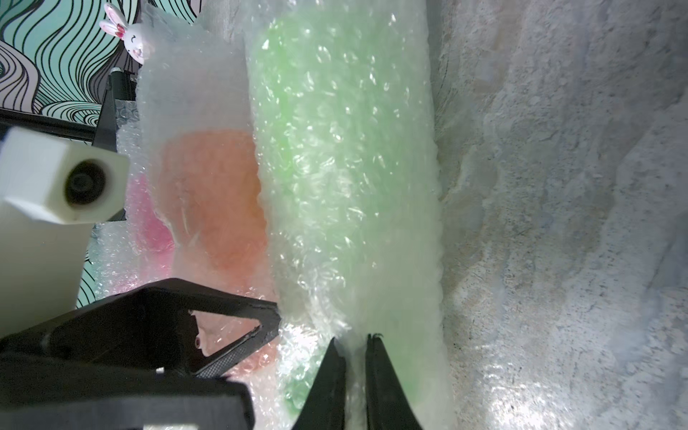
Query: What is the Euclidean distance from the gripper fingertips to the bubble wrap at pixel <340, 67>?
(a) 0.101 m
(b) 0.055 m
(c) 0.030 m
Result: (a)
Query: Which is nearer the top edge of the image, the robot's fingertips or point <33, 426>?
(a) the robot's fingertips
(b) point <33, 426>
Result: (a)
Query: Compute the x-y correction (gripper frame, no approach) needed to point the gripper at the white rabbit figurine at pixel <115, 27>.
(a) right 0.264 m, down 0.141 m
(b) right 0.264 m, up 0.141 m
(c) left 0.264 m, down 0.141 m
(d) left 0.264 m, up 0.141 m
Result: (d)
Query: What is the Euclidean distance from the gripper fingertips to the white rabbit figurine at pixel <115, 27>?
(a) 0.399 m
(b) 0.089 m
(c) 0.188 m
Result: (a)
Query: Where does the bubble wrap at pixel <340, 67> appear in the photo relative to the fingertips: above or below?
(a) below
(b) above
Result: (b)
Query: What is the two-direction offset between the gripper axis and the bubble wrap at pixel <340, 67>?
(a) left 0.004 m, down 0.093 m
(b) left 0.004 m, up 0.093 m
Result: (b)
